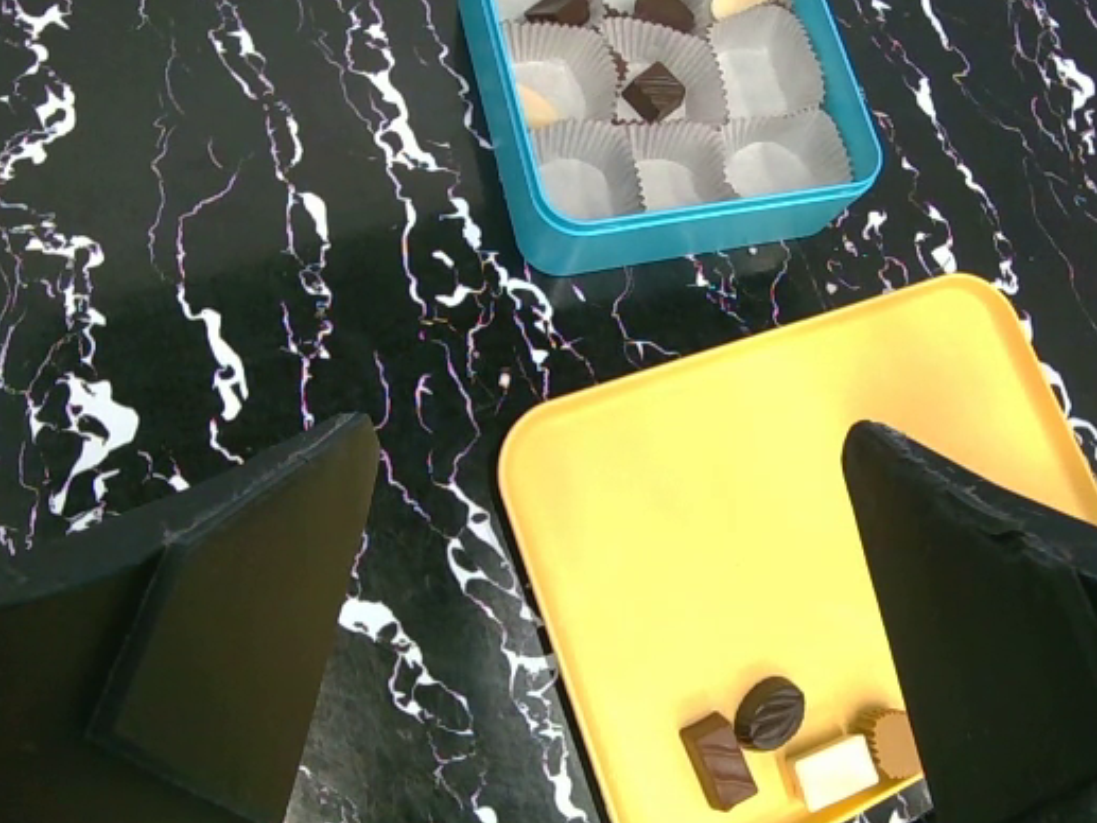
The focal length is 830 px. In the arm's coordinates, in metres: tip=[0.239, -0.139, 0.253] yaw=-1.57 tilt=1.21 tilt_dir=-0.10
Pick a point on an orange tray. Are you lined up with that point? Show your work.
Orange tray: pixel (682, 514)
Spot straight below the gripper: (481, 551)
Offset right in the image ~ 0.094 m
Offset up in the image ~ 0.020 m
Image right, in the arm's axes = (cos(yaw), sin(yaw)) = (cos(-1.57), sin(-1.57)) = (0.001, -1.000)
Image up, in the arm's axes = (-sin(yaw), cos(yaw)) = (1.000, 0.001)
Move = offset right * image right + offset up * image up = 0.094 * (0.001, -1.000) + 0.020 * (1.000, 0.001) = (0.020, -0.094) m
New position = tip + move = (0.239, -0.139) + (0.020, -0.094) = (0.259, -0.233) m
Distance to move = sqrt(0.020**2 + (-0.094)**2) = 0.096 m
Lined up (within 0.02 m)? 0.096 >= 0.02, so no
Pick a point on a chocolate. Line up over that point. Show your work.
Chocolate: pixel (771, 711)
Spot straight below the gripper: (481, 551)
Offset right in the image ~ 0.131 m
Offset up in the image ~ -0.067 m
Image right, in the arm's axes = (cos(yaw), sin(yaw)) = (cos(-1.57), sin(-1.57)) = (0.001, -1.000)
Image up, in the arm's axes = (-sin(yaw), cos(yaw)) = (1.000, 0.001)
Move = offset right * image right + offset up * image up = 0.131 * (0.001, -1.000) + (-0.067) * (1.000, 0.001) = (-0.067, -0.131) m
New position = tip + move = (0.239, -0.139) + (-0.067, -0.131) = (0.172, -0.270) m
Distance to move = sqrt((-0.067)**2 + (-0.131)**2) = 0.147 m
Already lined up (within 0.02 m)? 0.147 >= 0.02, so no
